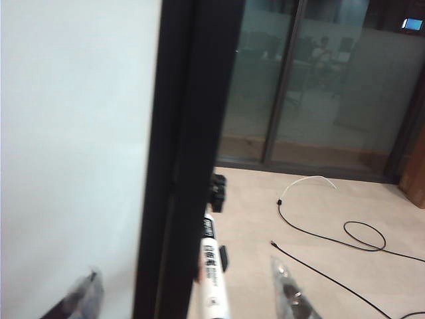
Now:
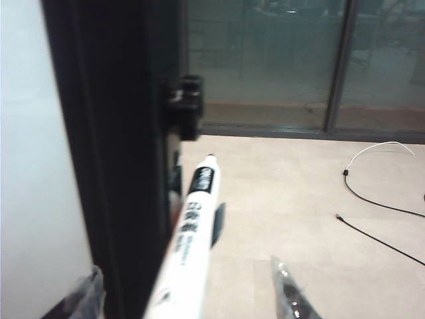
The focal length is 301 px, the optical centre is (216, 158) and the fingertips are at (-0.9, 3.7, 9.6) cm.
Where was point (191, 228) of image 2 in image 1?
[212, 263]
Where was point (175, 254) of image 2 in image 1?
[209, 279]
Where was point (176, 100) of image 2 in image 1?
[213, 190]
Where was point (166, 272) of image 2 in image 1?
[207, 289]
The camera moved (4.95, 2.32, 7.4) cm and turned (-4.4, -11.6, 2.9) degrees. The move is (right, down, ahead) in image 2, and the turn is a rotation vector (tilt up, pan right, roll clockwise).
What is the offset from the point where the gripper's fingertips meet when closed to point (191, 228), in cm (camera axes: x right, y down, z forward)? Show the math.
Same point in image 1: (212, 263)
Lens distortion: small
With the camera's turn undone = (212, 263) rotated by (4.4, 11.6, -2.9) degrees = (278, 238)
Parallax in x = 278 - 191 = 87 px
Pixels from centre = 278 - 216 = 62 px
Depth = (focal length * move right - pixels from centre * move ahead) / parallax = (301 * 4.95 - 62 * 7.4) / 87 = (1489.95 - 458.8) / 87 = 1031.15 / 87 = 11.9 cm
Right of the camera = (x - centre x) * depth / focal length = (191 - 216) * 11.9 / 301 = -1.0 cm
Down from the camera = (y - centre y) * depth / focal length = (228 - 158) * 11.9 / 301 = 2.8 cm
Offset = (right, down, depth) - fingertips = (-1.0, 2.8, 11.9) - (-0.9, 3.7, 9.6) = (-0.1, -0.9, 2.3) cm
If I closed now, would that point be between the fingertips? no
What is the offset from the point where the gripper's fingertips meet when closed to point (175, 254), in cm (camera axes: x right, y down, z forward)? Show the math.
Same point in image 1: (209, 279)
Lens distortion: small
With the camera's turn undone = (209, 279) rotated by (4.4, 11.6, -2.9) degrees = (275, 253)
Parallax in x = 275 - 175 = 100 px
Pixels from centre = 275 - 216 = 59 px
Depth = (focal length * move right - pixels from centre * move ahead) / parallax = (301 * 4.95 - 59 * 7.4) / 100 = (1489.95 - 436.6) / 100 = 1053.35 / 100 = 10.5 cm
Right of the camera = (x - centre x) * depth / focal length = (175 - 216) * 10.5 / 301 = -1.4 cm
Down from the camera = (y - centre y) * depth / focal length = (254 - 158) * 10.5 / 301 = 3.3 cm
Offset = (right, down, depth) - fingertips = (-1.4, 3.3, 10.5) - (-0.9, 3.7, 9.6) = (-0.5, -0.4, 0.9) cm
If I closed now, would that point be between the fingertips? maybe
